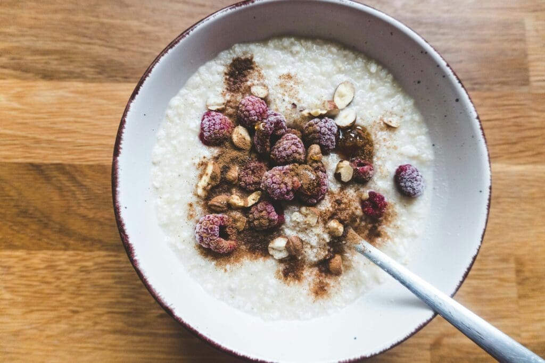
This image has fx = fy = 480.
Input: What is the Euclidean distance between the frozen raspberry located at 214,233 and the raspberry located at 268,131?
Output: My estimate is 0.055 metres.
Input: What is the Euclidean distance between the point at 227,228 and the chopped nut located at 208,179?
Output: My estimate is 0.026 metres.
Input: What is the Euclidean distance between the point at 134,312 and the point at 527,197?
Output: My estimate is 0.218 metres.
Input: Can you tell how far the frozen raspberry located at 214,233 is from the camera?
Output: 0.227 metres.
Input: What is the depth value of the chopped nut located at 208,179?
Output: It's 0.231 metres away.
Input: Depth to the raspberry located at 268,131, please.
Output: About 0.230 metres.
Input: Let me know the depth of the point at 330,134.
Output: It's about 0.233 metres away.
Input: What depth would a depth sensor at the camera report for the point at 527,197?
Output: Around 0.259 metres.
